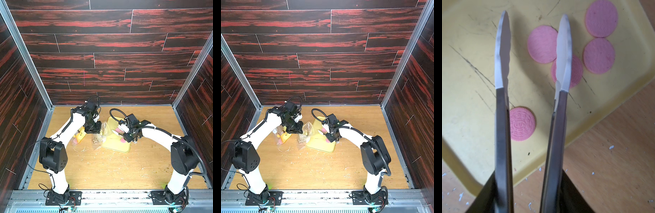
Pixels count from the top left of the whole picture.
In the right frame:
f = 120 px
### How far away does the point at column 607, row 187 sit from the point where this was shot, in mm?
around 200mm

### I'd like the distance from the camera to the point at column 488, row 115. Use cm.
around 14.4cm

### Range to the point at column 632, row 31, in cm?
around 18.6cm

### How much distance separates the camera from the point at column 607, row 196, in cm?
around 20.1cm

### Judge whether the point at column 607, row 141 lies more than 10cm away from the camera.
yes

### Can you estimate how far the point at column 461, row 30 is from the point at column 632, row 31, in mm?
around 225mm

